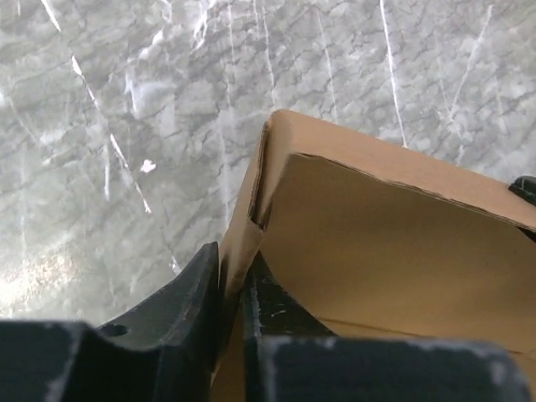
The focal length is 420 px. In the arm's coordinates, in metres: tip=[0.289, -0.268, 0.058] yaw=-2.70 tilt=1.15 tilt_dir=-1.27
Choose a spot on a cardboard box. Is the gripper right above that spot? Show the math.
Cardboard box: pixel (394, 243)
Going straight down, the gripper lands at: (232, 255)
Gap right in the image ≈ 0.066 m
Gap up in the image ≈ 0.008 m
Image right, in the arm's axes = (cos(yaw), sin(yaw)) = (cos(-2.70), sin(-2.70)) = (-0.904, -0.427)
Image up, in the arm's axes = (-sin(yaw), cos(yaw)) = (0.427, -0.904)
Move = gap right * image right + gap up * image up = 0.066 * (-0.904, -0.427) + 0.008 * (0.427, -0.904) = (-0.056, -0.035) m
Target = tip + move = (0.289, -0.268) + (-0.056, -0.035) = (0.233, -0.303) m
Distance to move = sqrt((-0.056)^2 + (-0.035)^2) = 0.066 m
Lined up (within 0.02 m)? 0.066 >= 0.02, so no
